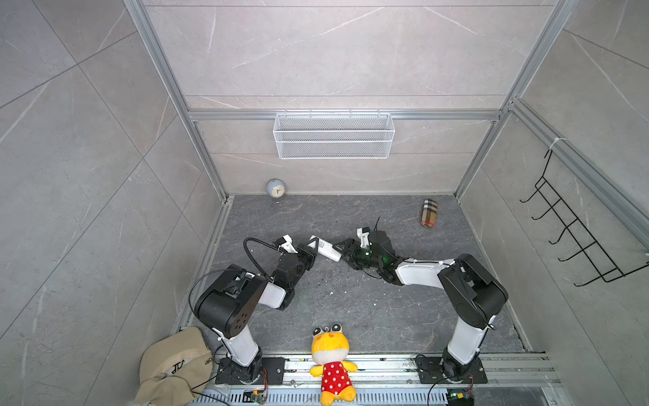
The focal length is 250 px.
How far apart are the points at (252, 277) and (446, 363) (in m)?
0.561
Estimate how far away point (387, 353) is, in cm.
79.2
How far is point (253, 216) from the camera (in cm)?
114.8
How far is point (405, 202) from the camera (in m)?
1.204
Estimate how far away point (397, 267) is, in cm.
69.9
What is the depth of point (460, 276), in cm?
51.2
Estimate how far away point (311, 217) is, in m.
1.148
